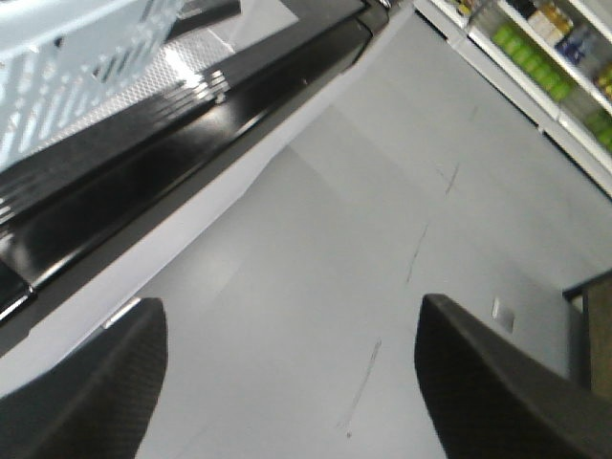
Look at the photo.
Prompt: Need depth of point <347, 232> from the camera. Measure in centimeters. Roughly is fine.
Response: 173 cm

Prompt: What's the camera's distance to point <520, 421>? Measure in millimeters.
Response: 75 mm

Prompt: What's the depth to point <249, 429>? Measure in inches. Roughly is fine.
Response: 45 in

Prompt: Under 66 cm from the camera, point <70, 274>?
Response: Yes

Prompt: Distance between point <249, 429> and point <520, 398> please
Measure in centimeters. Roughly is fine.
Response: 120 cm

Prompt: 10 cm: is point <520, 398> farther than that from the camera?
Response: No

